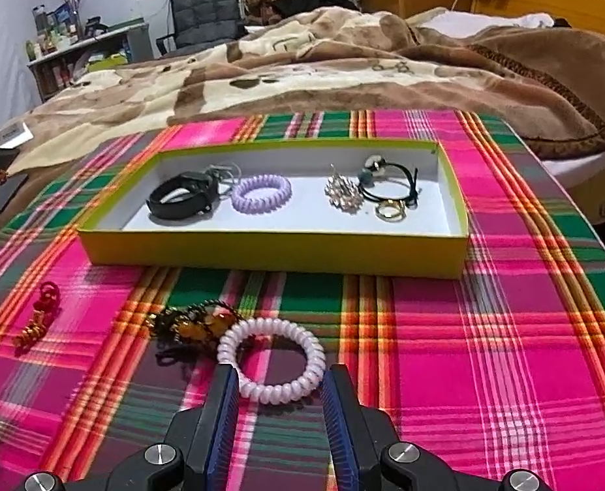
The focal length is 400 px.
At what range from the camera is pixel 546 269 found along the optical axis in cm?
23.8

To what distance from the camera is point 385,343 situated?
0.677 ft

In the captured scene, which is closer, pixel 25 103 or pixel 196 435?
pixel 196 435

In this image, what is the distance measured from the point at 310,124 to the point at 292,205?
0.204 m

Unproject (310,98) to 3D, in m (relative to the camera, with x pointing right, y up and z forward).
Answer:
(0.019, 0.301, 0.782)

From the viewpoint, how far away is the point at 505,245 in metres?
0.263

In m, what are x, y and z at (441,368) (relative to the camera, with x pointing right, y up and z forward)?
(0.071, -0.061, 0.189)

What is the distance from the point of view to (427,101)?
27.90 inches

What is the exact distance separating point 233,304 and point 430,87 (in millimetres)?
750

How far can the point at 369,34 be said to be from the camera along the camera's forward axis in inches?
48.94

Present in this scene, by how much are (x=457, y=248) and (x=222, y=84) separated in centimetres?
85.9

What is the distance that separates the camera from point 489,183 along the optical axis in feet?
1.106

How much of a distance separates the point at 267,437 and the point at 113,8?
298.0 centimetres

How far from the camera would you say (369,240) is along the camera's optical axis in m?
0.234

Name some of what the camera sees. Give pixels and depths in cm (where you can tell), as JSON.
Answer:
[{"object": "shallow yellow-walled tray", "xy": [267, 256], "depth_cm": 25.5}, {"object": "black cord bracelet", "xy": [391, 178]}, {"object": "small red knotted charm", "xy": [38, 316], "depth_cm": 23.3}, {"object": "black band", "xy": [179, 197]}, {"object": "lilac spiral tie", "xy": [260, 193]}, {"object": "plaid tablecloth", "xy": [509, 373], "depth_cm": 17.9}]

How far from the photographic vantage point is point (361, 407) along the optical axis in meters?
0.096

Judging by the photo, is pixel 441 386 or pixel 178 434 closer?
pixel 178 434

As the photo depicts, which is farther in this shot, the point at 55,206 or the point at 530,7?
the point at 530,7
